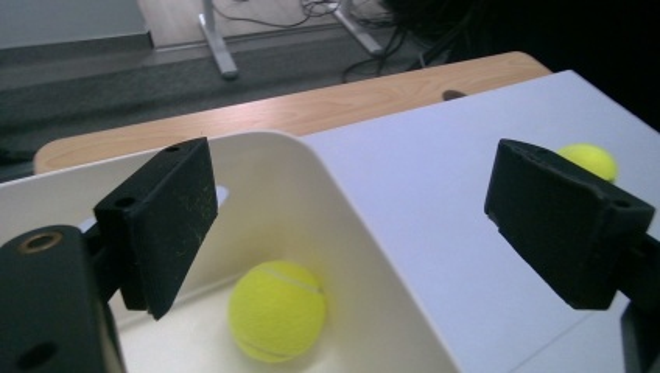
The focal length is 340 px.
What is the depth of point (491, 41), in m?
1.50
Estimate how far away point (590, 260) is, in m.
0.07
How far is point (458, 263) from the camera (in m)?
0.32
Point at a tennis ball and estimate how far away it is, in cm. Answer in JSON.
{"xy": [277, 299], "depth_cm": 22.4}
